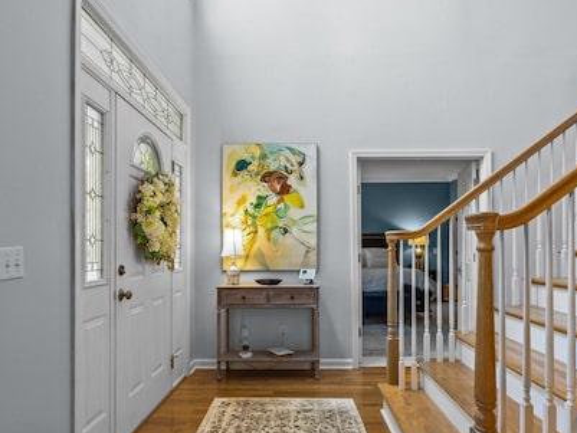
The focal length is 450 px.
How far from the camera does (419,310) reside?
7.46 meters

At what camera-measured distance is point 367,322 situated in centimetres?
650

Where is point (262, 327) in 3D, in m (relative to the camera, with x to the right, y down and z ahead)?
(-0.24, 1.05, 4.13)

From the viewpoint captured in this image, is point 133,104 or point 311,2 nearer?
point 133,104

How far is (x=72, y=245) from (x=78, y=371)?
588 mm

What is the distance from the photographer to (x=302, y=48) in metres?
4.36

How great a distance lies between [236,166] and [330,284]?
142 centimetres

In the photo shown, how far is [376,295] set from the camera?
6793 mm

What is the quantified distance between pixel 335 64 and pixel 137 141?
7.31ft

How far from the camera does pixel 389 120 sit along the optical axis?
430 cm

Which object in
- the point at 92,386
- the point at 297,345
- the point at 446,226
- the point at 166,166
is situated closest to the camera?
the point at 92,386

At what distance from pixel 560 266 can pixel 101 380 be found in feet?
12.0

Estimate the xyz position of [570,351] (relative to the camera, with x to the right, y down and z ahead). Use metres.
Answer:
(0.97, 0.47, 1.48)

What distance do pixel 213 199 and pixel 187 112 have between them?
0.81 meters

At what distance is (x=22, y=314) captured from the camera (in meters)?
1.67

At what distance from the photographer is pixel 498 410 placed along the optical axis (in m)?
1.76

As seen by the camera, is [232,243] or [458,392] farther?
[232,243]

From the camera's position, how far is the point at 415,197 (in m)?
9.16

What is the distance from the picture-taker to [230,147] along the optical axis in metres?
4.28

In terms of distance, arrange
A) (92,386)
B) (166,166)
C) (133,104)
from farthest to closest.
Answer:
(166,166) > (133,104) > (92,386)

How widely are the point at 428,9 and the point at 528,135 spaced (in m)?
1.55

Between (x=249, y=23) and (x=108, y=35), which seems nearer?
(x=108, y=35)

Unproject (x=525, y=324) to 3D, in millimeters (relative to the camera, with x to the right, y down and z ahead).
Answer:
(845, 385, 1539)
